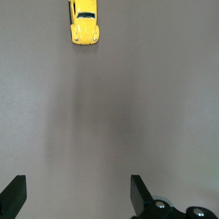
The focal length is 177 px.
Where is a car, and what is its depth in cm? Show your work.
Position in the image: (84, 20)
Edges: (69, 23), (96, 21)
Size in pixels = sqrt((96 - 69)^2 + (23 - 21)^2) = 27 px
Real size: about 4.5 cm
Depth = focal length * real size / size in pixels = 177 * 4.5 / 27 = 29.5 cm
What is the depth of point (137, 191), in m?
0.12
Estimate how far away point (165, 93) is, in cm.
35.6
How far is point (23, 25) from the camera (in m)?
0.29
